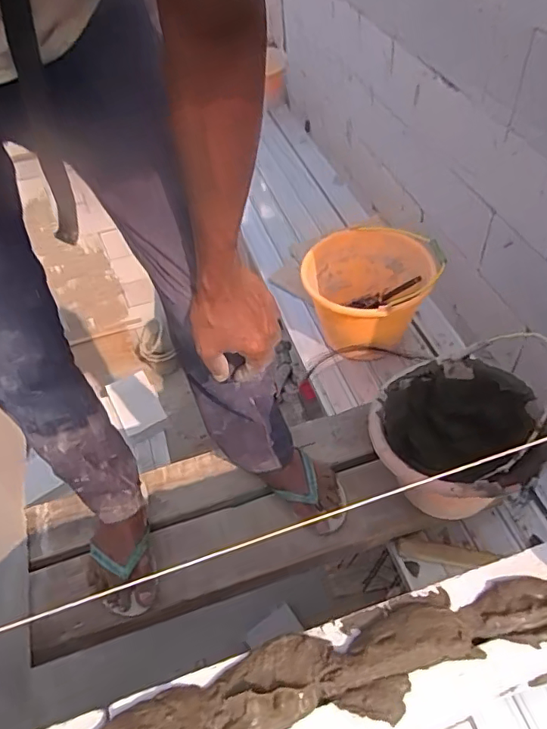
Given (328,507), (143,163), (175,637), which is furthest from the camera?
(175,637)

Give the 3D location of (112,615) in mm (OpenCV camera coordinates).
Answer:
(-265, 415, 841)

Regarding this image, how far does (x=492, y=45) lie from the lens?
1175mm

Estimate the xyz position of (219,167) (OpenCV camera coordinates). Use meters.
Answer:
(-0.045, -0.165, 0.451)

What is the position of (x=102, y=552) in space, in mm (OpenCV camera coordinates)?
(-292, 323, 881)

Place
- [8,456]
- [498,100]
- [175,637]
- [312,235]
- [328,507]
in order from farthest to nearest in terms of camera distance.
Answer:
[175,637], [312,235], [498,100], [8,456], [328,507]

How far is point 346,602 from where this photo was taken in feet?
7.885

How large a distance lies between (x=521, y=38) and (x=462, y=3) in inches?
9.05

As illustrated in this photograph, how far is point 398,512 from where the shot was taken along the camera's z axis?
974 mm

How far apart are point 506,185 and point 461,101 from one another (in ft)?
0.890

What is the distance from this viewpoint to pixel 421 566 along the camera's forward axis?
3.015ft

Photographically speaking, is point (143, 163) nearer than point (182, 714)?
No

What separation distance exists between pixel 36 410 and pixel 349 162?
1.768 metres

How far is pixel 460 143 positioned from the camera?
138.6 cm

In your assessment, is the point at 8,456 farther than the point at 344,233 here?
No

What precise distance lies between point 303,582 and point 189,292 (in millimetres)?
2222

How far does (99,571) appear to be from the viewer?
0.864 meters

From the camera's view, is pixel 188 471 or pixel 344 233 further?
pixel 344 233

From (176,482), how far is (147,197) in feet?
2.035

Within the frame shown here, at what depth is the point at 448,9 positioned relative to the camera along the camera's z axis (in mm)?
1280

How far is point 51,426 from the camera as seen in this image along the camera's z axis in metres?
0.690

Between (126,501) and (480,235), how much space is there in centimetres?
111.1

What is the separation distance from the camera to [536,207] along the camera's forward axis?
3.775ft
